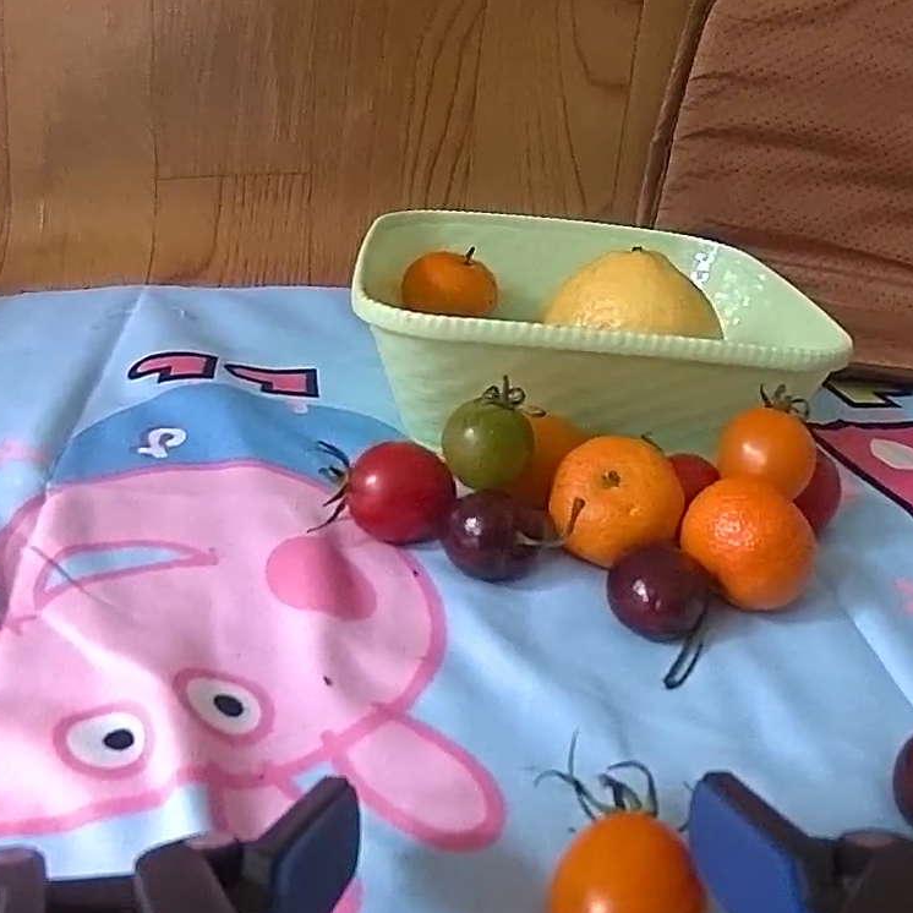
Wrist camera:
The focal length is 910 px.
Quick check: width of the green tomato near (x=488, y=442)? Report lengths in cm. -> approx. 2.5cm
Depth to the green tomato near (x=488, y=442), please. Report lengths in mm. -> approx. 245mm
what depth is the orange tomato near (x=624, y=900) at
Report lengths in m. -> approx. 0.145m
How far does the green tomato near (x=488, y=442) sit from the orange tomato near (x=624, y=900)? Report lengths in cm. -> approx. 13.8cm
